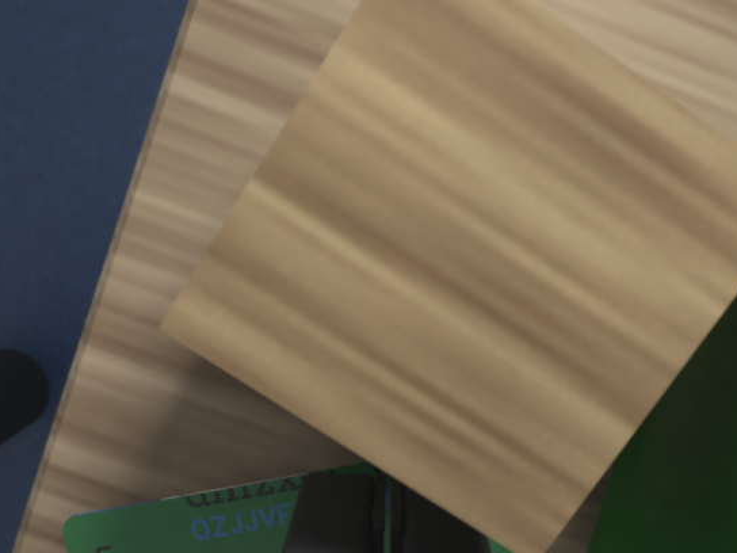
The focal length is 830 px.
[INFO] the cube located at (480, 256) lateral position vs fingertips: Right by 1.1cm.
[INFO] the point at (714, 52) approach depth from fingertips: 0.9cm.
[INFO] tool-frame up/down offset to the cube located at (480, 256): Up by 5.0cm.
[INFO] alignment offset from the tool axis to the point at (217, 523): Left by 3.2cm / down by 0.5cm.
